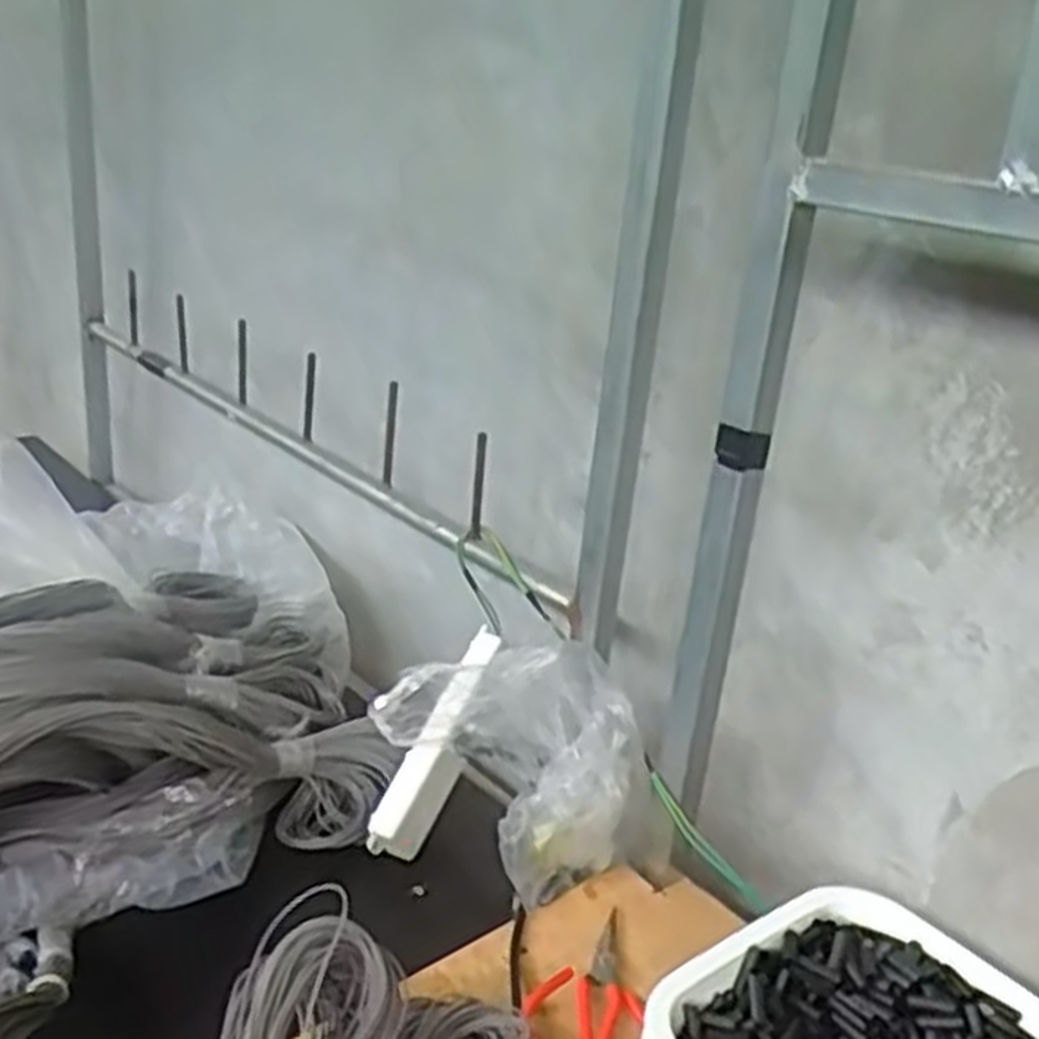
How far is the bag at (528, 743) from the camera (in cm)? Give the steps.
Endpoints: (428, 663), (602, 870)
True size ≈ 20.4 cm
Size in pixels = sqrt((602 - 428)^2 + (870 - 663)^2) = 270 px
Focal length ≈ 1090 px
Depth = focal length * true size / size in pixels = 1090 * 20.4 / 270 = 82.4 cm
